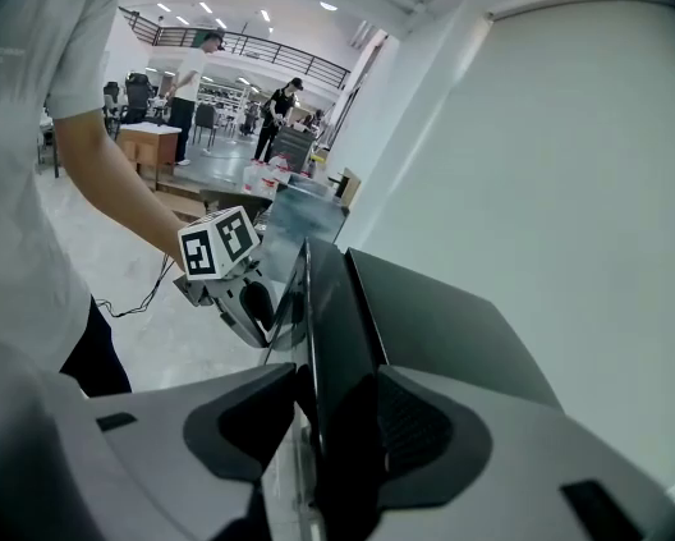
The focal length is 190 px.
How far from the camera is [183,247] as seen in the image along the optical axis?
0.660 feet

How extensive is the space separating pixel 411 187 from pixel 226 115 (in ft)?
22.31

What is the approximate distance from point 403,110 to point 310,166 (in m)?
2.08

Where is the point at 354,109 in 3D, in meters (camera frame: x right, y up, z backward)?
(0.255, 2.359, -2.346)

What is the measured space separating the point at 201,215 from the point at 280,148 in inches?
52.55

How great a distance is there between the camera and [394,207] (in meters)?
1.22

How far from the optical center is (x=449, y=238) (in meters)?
0.77

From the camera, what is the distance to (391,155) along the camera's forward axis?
1.11 metres

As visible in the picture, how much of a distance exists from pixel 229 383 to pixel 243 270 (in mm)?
214

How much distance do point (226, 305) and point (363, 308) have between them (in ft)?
0.63

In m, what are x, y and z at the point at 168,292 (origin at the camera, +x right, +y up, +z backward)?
(-1.165, -0.147, -1.071)

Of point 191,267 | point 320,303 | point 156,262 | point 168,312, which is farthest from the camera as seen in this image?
point 156,262

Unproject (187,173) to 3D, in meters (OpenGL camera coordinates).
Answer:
(-1.932, 1.260, -1.963)

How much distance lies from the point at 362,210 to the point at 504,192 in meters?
0.89

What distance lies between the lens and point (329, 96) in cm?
508.9

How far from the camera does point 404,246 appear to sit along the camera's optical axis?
105.5 cm

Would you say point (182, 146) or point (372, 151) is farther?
point (182, 146)

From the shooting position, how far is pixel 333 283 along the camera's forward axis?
13.9 centimetres

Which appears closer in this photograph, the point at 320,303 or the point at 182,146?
the point at 320,303

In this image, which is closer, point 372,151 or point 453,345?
point 453,345

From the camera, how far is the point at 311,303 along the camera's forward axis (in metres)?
0.12

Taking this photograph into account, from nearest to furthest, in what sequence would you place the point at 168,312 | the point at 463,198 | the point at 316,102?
the point at 463,198 → the point at 168,312 → the point at 316,102

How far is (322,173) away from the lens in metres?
2.65
